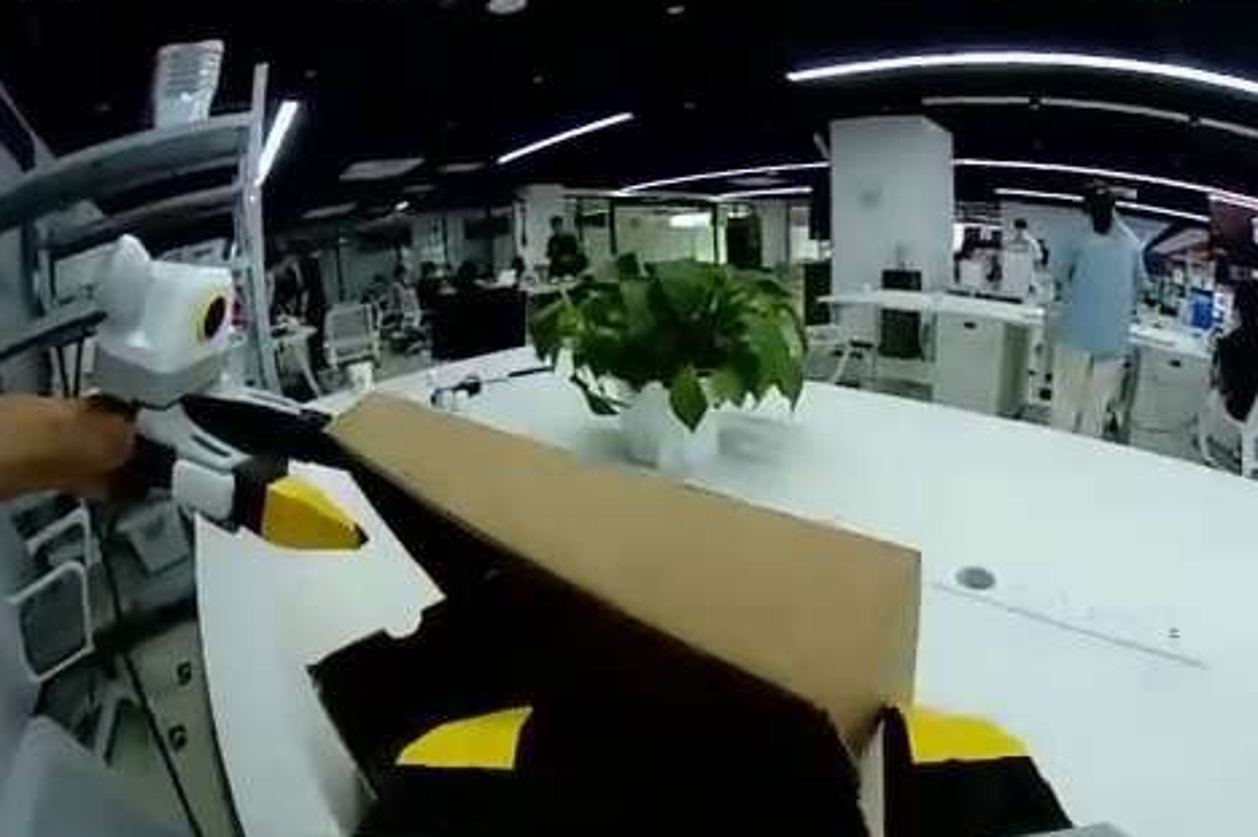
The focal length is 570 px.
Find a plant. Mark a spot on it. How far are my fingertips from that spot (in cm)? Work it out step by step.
Where the fingertips would meet: at (756, 696), depth ≈ 12.8 cm
Plant: at (701, 329), depth ≈ 67.6 cm
Forward = object depth - fingertip depth = 67.6 - 12.8 = 54.8 cm
Right of the fingertips ≈ -2.0 cm
Down from the fingertips ≈ -22.1 cm
Distance = √(forward² + right² + down²) = √(54.8² + (-2.0)² + (-22.1)²) = 59.1 cm
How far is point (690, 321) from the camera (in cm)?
66.1
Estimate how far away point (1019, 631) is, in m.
0.416
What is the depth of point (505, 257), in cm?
594.5
